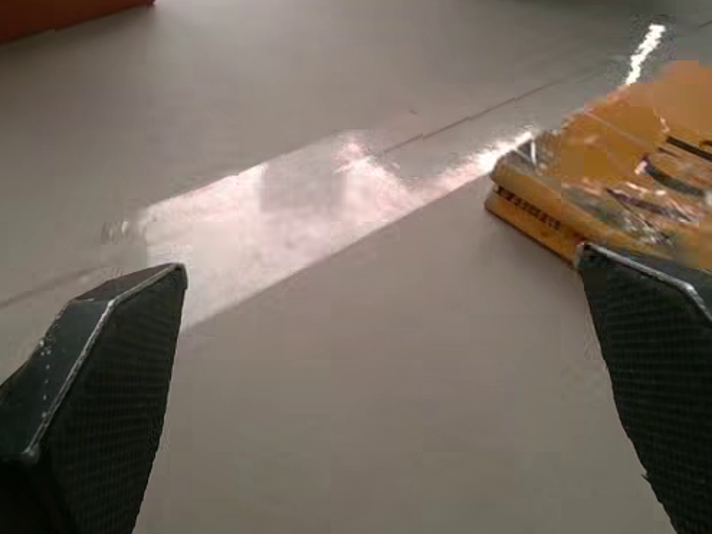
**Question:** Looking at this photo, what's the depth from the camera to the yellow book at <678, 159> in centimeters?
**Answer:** about 22.5 centimeters

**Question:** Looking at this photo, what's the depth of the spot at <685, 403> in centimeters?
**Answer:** about 7.3 centimeters

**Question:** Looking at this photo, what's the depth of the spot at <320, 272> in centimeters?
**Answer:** about 19.0 centimeters

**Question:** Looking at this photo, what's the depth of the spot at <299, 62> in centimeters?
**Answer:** about 30.3 centimeters

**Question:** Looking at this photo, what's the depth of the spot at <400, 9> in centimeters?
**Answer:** about 38.2 centimeters

